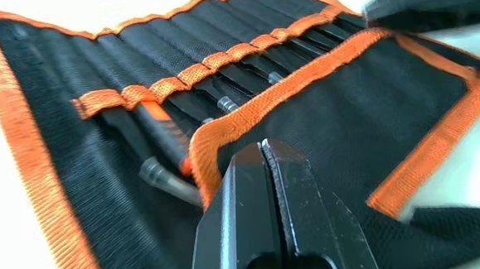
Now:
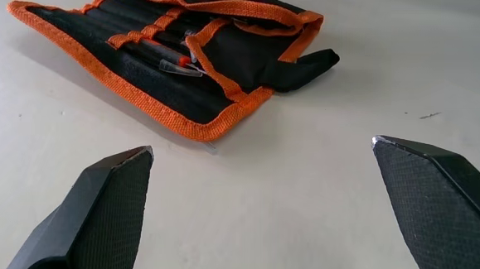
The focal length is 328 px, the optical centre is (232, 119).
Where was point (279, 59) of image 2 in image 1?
[377, 201]
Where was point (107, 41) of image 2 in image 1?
[77, 101]
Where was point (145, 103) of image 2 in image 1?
[70, 260]
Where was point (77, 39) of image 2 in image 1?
[29, 88]
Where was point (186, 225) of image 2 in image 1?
out of view
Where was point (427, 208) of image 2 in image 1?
on the gripper
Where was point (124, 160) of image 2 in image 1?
on the gripper
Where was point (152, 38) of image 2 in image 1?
[165, 101]
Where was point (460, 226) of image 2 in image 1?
on the gripper
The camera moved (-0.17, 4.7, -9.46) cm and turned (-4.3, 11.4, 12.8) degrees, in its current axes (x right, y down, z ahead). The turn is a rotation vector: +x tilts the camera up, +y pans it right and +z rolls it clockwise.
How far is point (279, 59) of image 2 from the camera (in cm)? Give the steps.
Match in image 1: (377, 201)
Lens distortion: small
Corrected for the turn = (377, 201) rotated by (4.3, -11.4, -12.8) degrees = (314, 146)
Parallax in y = 146 - 59 = 87 px
Pixels from centre = 146 - 119 = 27 px
Depth = (focal length · move down - pixels from centre · move ahead) / parallax = (328 · 4.7 - 27 · (-9.46)) / 87 = (1541.6 - (-255.42)) / 87 = 1797.02 / 87 = 20.7 cm
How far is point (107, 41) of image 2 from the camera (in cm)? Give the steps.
Match in image 1: (77, 101)
Lens distortion: small
Corrected for the turn = (77, 101) rotated by (4.3, -11.4, -12.8) degrees = (-16, 120)
Parallax in x = -16 - 107 = -123 px
Pixels from centre = -16 - 232 = -248 px
Depth = (focal length · move right - pixels from centre · move ahead) / parallax = (328 · (-0.17) - (-248) · (-9.46)) / (-123) = (-55.76 - 2346.08) / (-123) = -2401.84 / (-123) = 19.5 cm
